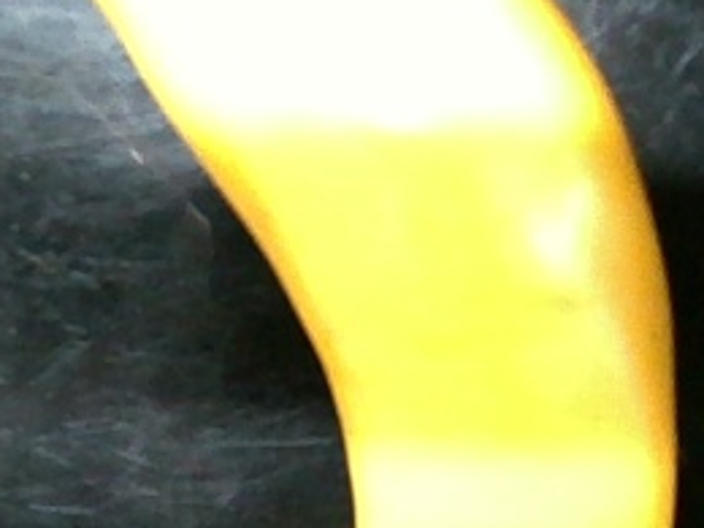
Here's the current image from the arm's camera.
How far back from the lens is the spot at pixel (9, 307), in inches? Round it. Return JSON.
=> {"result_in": 5}
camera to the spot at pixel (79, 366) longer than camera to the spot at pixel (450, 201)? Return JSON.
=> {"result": true}
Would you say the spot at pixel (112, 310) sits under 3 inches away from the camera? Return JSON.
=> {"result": false}
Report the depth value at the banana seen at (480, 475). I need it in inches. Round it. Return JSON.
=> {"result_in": 4}
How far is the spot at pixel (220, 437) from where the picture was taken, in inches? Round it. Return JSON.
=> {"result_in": 5}
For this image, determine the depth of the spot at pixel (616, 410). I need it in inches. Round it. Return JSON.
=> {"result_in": 4}
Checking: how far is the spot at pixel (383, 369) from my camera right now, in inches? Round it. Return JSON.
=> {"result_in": 4}
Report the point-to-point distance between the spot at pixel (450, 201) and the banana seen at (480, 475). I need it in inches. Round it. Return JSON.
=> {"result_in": 1}
